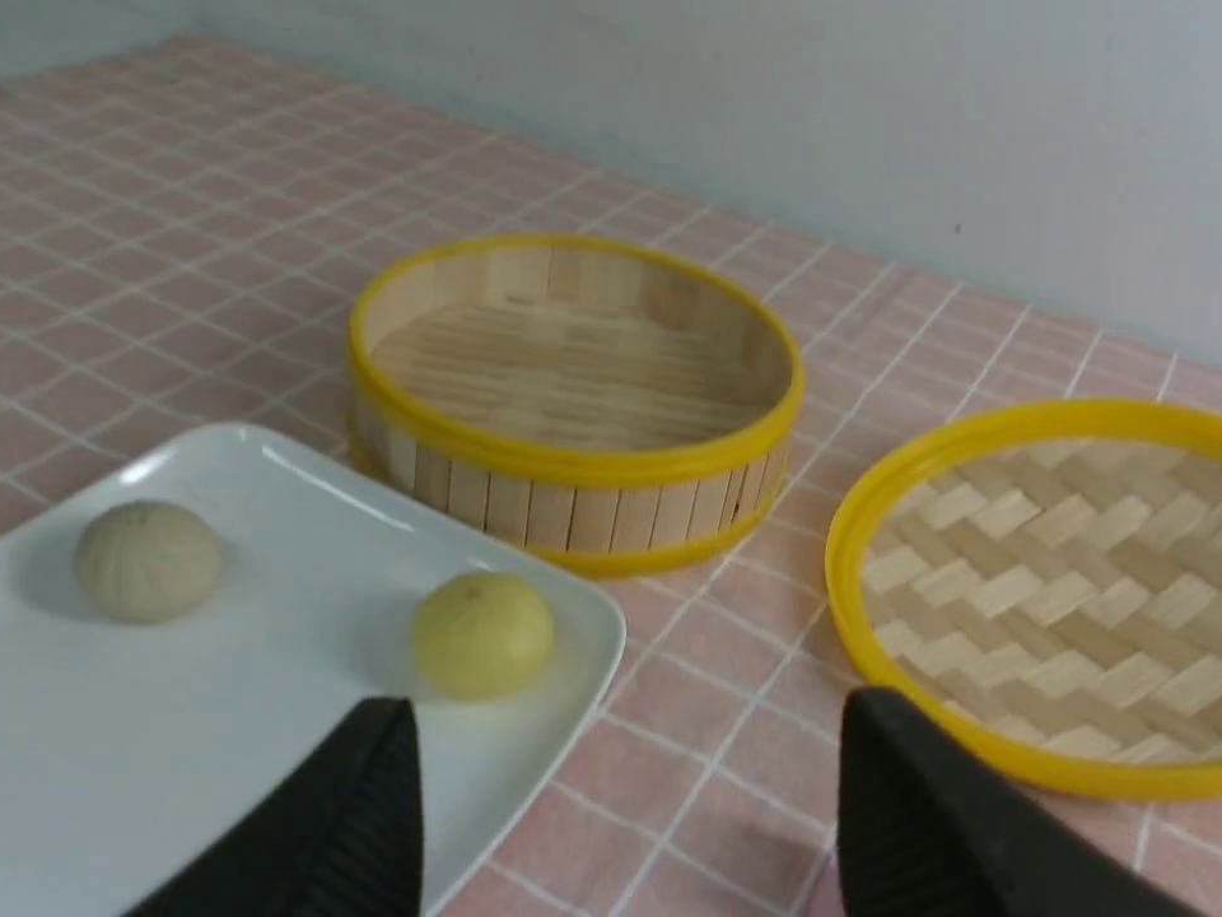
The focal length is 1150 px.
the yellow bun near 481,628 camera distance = 423mm
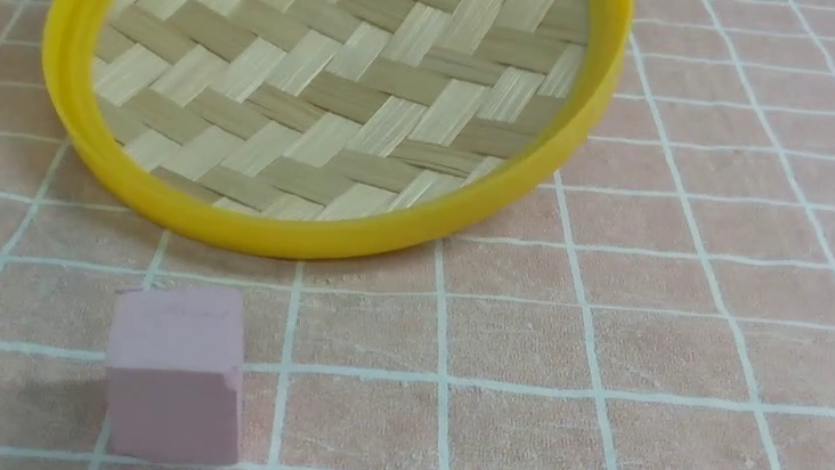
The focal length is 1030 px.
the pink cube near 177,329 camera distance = 274mm
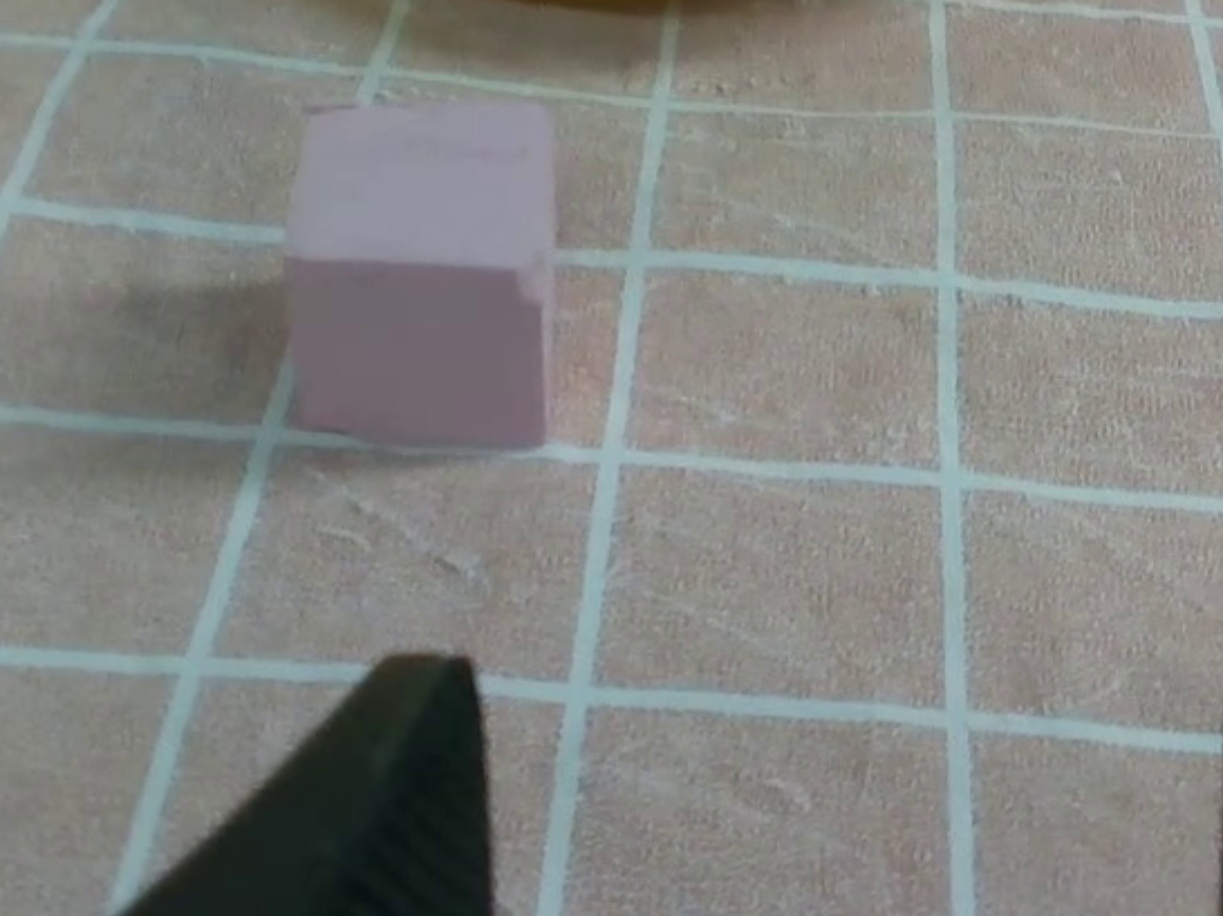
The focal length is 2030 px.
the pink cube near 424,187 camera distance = 274mm
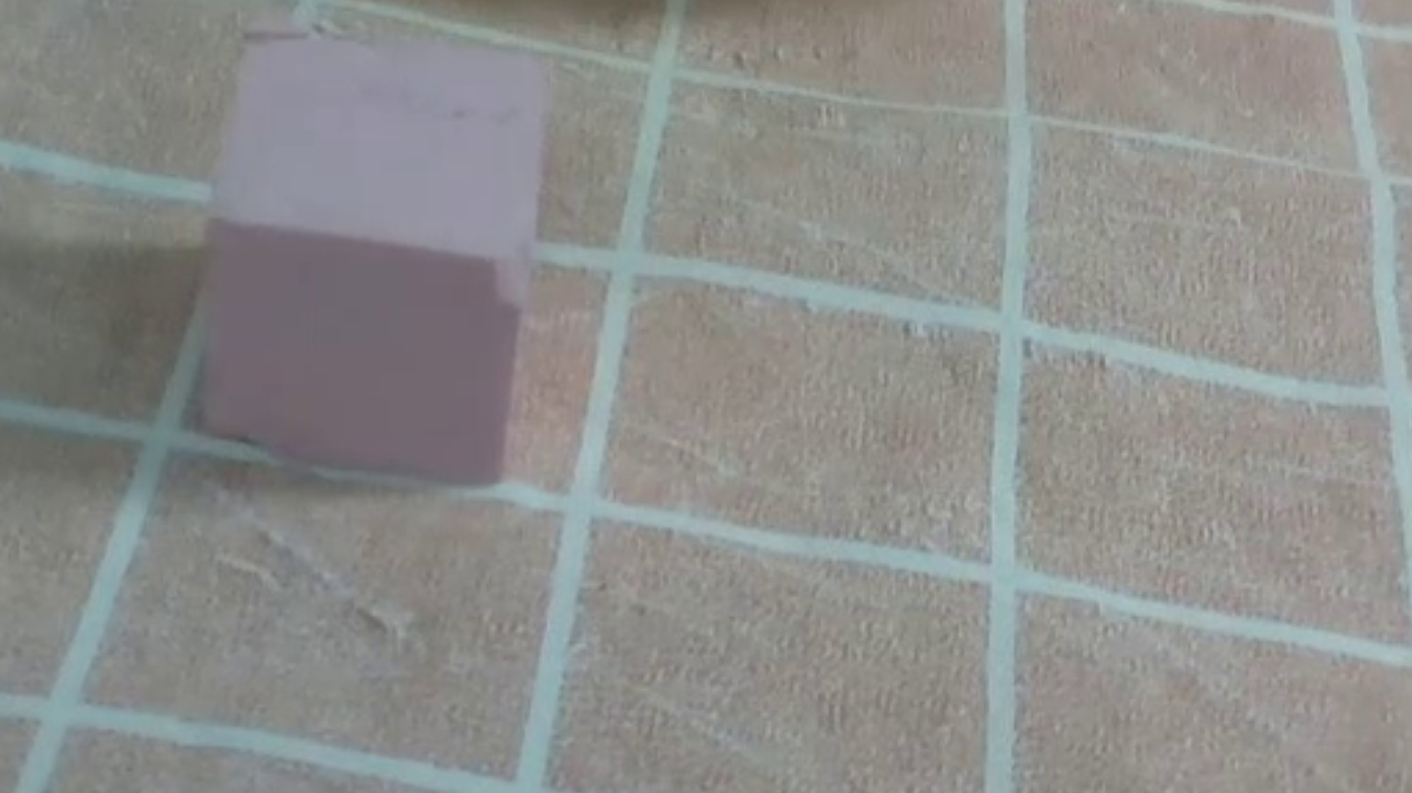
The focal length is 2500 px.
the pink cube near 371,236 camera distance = 260mm
